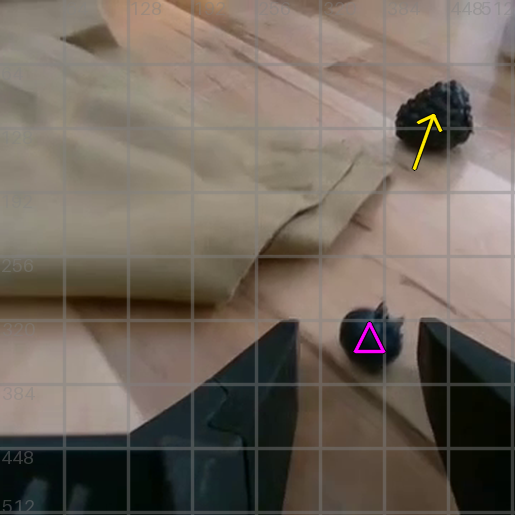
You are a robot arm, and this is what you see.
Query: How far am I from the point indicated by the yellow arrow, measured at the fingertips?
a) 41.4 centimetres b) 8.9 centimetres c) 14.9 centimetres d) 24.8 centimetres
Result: b)
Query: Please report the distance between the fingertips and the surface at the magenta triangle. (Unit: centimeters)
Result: 0.2 centimetres
